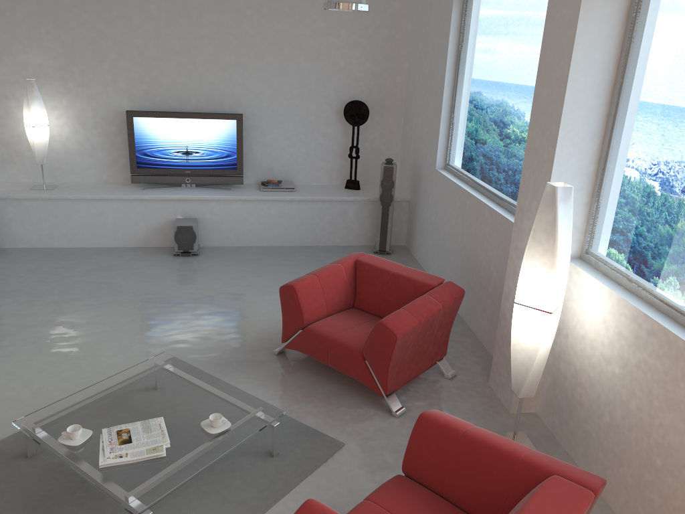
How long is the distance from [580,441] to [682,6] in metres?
2.57

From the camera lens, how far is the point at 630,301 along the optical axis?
3287mm

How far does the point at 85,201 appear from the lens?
22.7 ft

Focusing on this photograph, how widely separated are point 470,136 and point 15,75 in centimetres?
523

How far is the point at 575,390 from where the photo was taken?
3.82 metres

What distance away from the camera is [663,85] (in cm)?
318

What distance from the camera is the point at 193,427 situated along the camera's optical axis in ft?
11.5

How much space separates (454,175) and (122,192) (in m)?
3.87

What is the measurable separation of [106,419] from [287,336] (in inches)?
62.3

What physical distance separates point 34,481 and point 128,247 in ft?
13.3

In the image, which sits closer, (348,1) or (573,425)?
(573,425)

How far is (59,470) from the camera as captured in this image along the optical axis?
3514mm

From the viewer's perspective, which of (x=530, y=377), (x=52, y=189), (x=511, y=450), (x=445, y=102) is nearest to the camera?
(x=511, y=450)

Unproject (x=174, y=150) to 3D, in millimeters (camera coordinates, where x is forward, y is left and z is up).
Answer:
(7209, 2045, 1297)

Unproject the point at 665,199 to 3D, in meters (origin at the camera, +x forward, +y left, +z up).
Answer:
(3.17, -1.73, 0.31)

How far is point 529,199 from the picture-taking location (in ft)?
13.1

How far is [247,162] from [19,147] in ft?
8.89

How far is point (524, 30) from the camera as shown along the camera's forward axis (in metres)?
4.73

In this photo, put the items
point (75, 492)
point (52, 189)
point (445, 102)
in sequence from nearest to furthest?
point (75, 492) → point (445, 102) → point (52, 189)

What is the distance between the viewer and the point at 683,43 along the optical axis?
9.93 ft

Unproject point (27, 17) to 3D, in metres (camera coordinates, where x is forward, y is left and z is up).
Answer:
(6.69, 3.56, 2.70)

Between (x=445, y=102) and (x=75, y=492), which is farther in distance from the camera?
(x=445, y=102)

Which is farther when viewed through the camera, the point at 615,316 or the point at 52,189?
the point at 52,189
